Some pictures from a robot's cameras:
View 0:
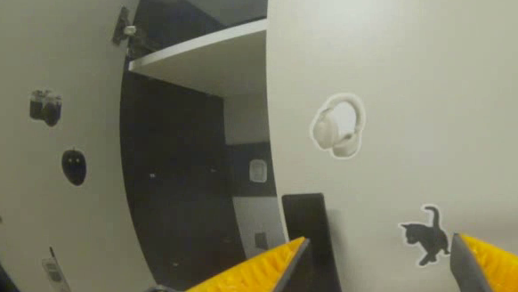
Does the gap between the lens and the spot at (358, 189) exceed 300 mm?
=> no
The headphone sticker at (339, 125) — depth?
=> Estimated at 205 mm.
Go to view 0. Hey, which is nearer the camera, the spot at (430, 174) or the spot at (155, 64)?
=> Looks like the spot at (430, 174).
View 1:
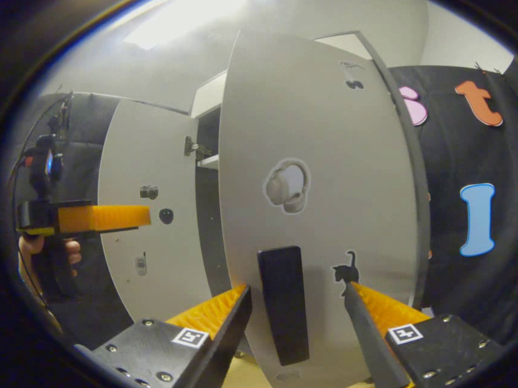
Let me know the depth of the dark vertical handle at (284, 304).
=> Close to 131 mm.
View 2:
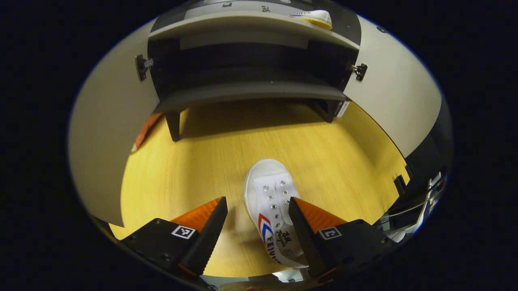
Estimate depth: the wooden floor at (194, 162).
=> Maybe 255 mm.
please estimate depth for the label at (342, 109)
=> Estimated at 397 mm.
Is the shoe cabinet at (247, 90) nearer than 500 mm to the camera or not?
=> yes
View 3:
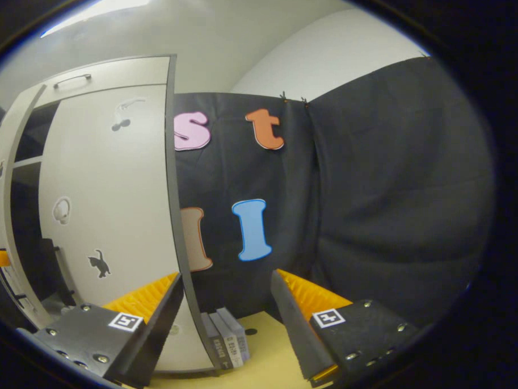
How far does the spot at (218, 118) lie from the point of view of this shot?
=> That's 831 mm.
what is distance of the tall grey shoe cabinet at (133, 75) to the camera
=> It's about 255 mm away.
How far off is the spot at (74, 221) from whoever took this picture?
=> Roughly 172 mm.
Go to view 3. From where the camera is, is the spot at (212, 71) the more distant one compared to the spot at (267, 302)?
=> yes
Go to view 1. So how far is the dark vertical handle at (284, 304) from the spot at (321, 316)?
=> 45 mm or so.
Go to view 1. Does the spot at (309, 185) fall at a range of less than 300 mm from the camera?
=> yes
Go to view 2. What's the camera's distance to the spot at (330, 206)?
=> Around 215 mm.
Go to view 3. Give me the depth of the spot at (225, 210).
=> It's roughly 772 mm from the lens.
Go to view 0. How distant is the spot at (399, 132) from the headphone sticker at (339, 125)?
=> I get 46 mm.
